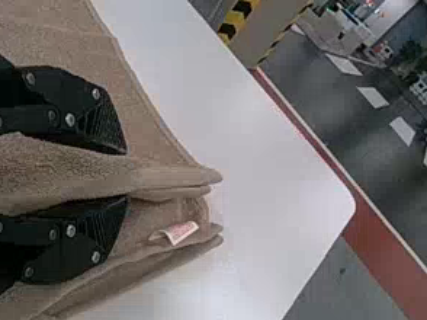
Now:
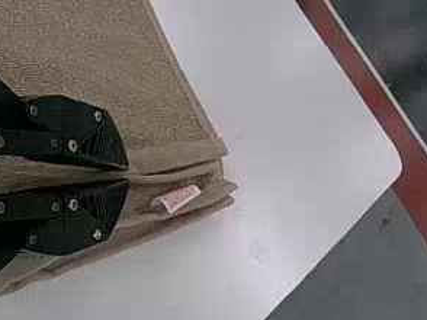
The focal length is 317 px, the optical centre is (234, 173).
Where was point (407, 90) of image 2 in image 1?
[341, 148]
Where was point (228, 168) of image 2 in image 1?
[213, 212]
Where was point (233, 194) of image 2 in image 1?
[221, 233]
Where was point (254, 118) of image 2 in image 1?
[226, 167]
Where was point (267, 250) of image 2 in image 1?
[255, 286]
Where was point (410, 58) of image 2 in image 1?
[340, 121]
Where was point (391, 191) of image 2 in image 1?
[342, 239]
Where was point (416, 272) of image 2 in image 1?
[378, 319]
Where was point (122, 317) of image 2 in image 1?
out of view
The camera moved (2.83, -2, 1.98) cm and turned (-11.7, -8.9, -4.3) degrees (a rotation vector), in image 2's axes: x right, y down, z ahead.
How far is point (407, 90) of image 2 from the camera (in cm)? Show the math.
In image 1: (341, 148)
Lens distortion: small
With the camera's turn undone = (341, 148) rotated by (11.7, 8.9, 4.3) degrees = (409, 88)
Shift in x = 409 - 407 = 2 px, too small to triangulate
Depth ≈ 305.2 cm
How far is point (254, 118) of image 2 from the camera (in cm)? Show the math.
In image 1: (226, 167)
Lens distortion: small
With the camera's turn undone = (226, 167) rotated by (11.7, 8.9, 4.3) degrees = (279, 102)
Shift in x = 279 - 254 = 25 px
Pixels from centre = 279 - 234 = 45 px
Depth = (focal length × move right - pixels from centre × move ahead) / shift = (317 × 2.83 - 45 × 1.98) / 25 = (897.11 - 89.1) / 25 = 808.01 / 25 = 32.3 cm
